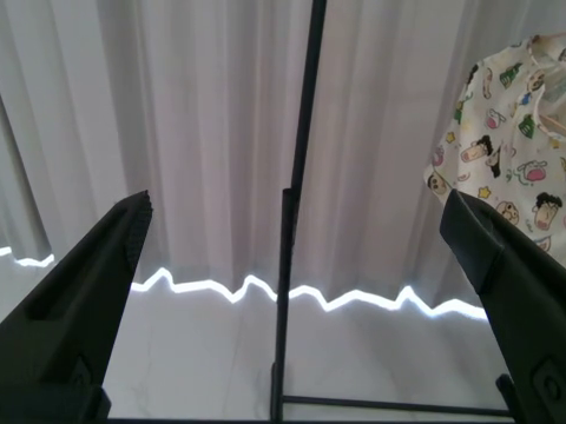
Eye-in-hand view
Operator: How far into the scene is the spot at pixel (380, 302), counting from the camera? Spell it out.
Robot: One hundred fifty-one centimetres
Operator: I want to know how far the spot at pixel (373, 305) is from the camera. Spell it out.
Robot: One hundred fifty centimetres
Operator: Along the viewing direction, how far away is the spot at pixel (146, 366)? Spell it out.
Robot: One hundred twenty-one centimetres
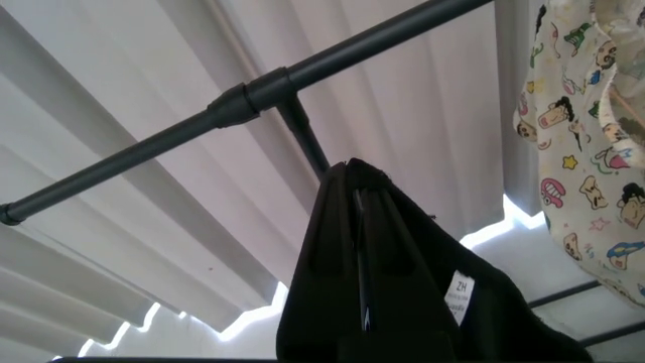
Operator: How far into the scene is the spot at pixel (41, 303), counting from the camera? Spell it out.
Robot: One hundred forty-five centimetres
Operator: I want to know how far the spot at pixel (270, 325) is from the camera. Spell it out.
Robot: One hundred thirty-seven centimetres
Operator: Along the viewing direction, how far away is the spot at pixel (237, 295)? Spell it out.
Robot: One hundred forty-seven centimetres
